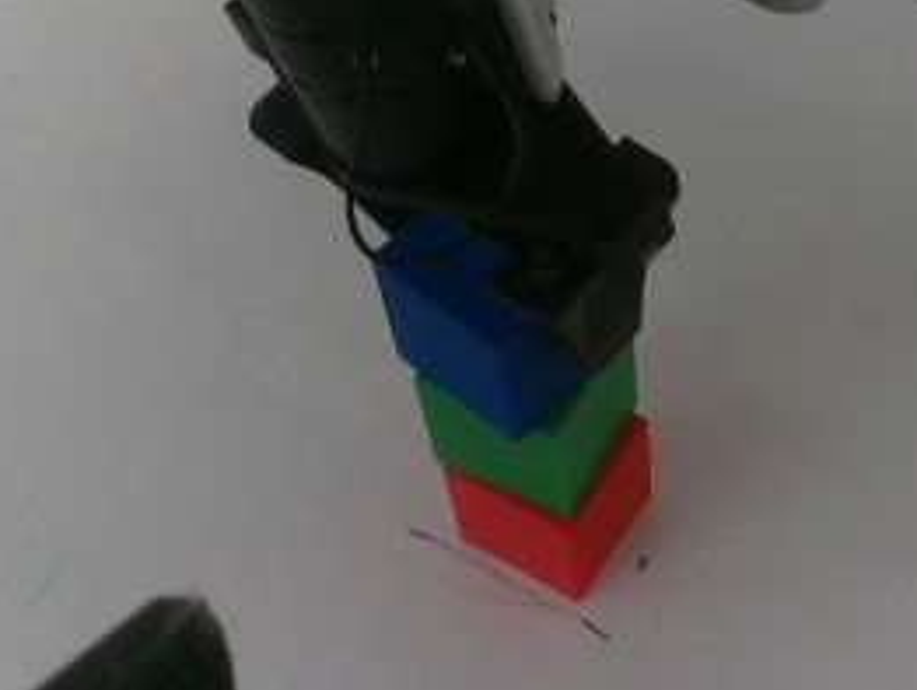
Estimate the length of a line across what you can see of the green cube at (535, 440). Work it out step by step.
Real size ≈ 6.0 cm
Opposite edges: (436, 454), (617, 430)
Apparent size = √((617 - 436)² + (454 - 430)²) = 183 px
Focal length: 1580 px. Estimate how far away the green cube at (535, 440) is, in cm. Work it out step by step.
Distance from the camera = focal length · real size / apparent size = 1580 · 6.0 / 183 = 51.8 cm
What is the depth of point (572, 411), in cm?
46.4
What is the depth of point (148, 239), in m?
0.647
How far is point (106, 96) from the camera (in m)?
0.698
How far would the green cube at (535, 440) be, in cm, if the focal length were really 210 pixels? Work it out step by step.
Distance from the camera = focal length · real size / apparent size = 210 · 6.0 / 183 = 6.9 cm
